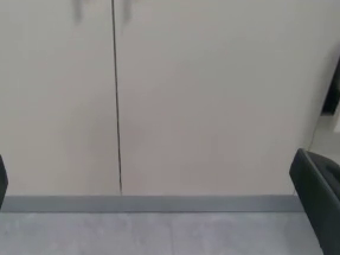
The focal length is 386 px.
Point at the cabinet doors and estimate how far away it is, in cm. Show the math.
Pixel: (123, 71)
Edge pixels: (118, 80), (330, 80)
Apparent span = 330 − 118 = 212 px
True span ≈ 41.7 cm
Depth = focal length × true span / apparent span = 386 × 41.7 / 212 = 75.9 cm
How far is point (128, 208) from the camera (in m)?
1.06
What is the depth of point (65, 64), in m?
0.73
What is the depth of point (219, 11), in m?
0.67
